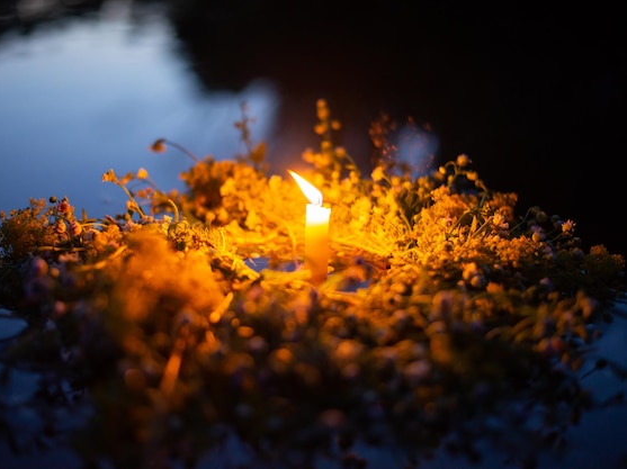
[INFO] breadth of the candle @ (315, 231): 20 mm
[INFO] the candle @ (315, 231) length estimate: 85 mm
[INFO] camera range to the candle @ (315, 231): 920 mm
